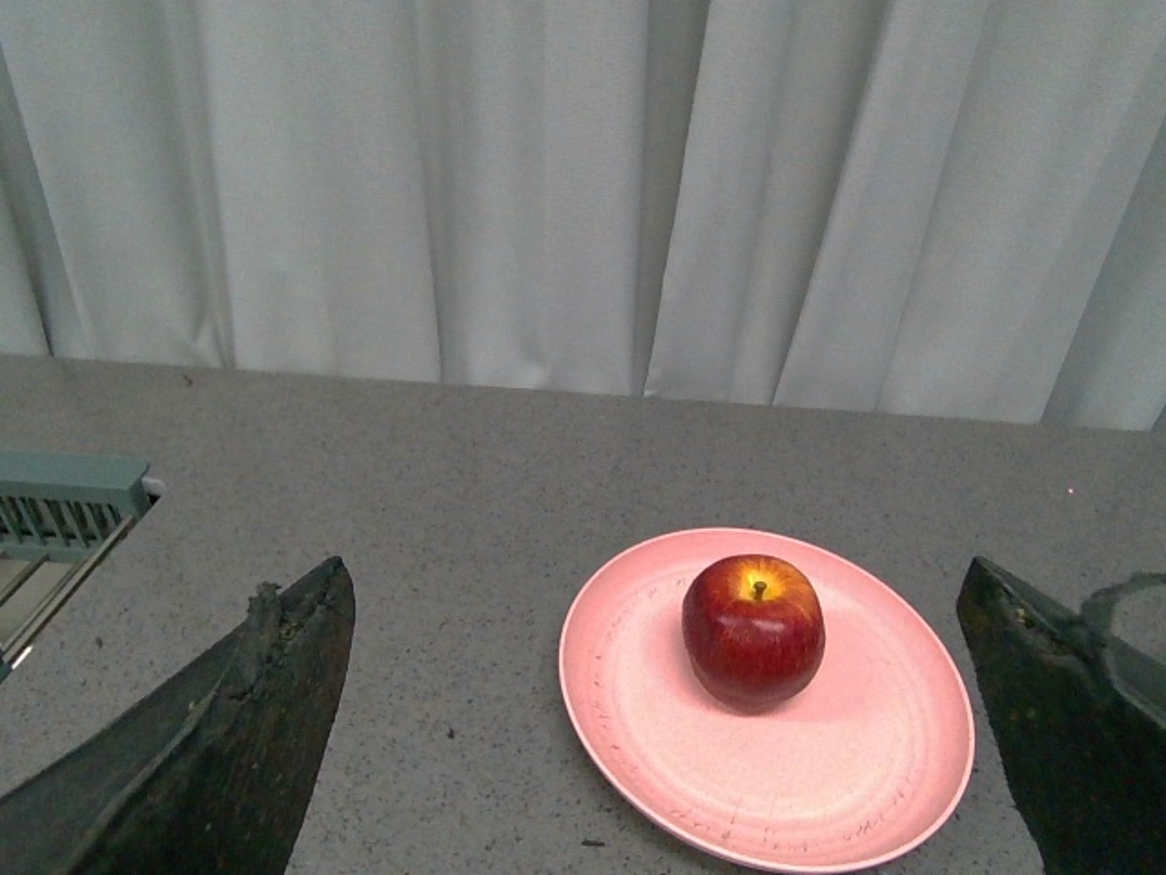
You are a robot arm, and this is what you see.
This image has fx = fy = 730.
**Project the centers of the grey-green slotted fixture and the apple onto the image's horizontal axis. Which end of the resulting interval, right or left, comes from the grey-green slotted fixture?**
left

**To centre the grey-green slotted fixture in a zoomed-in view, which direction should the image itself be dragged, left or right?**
right

